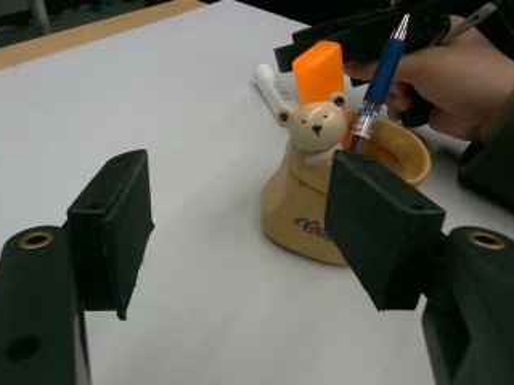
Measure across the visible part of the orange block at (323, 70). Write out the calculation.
Physical size ≈ 2.4 cm
Opposite edges: (295, 75), (341, 67)
Size in pixels = √((341 - 295)² + (75 - 67)²) = 47 px
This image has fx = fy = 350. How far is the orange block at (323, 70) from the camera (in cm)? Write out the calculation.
Depth = focal length × physical size / size in pixels = 350 × 2.4 / 47 = 17.9 cm
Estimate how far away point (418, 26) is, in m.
0.255
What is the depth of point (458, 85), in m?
0.264
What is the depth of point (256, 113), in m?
0.355
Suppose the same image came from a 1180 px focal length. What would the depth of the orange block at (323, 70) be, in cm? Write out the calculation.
Depth = focal length × physical size / size in pixels = 1180 × 2.4 / 47 = 60.3 cm
